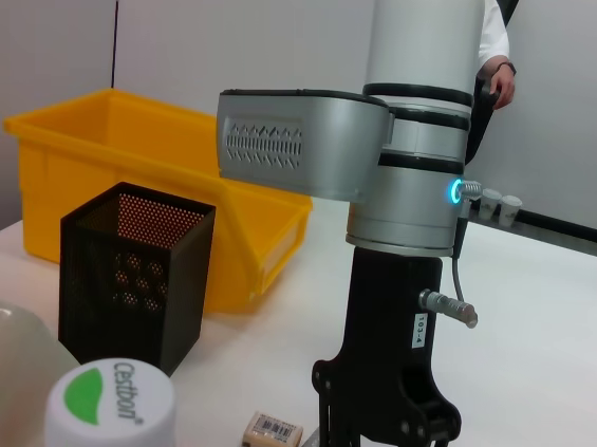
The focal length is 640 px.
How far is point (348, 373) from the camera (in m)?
0.309
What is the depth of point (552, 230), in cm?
301.4
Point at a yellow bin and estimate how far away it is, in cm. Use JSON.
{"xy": [88, 144], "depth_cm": 47.1}
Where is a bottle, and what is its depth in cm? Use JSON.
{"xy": [116, 403], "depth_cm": 16.1}
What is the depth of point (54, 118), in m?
0.528
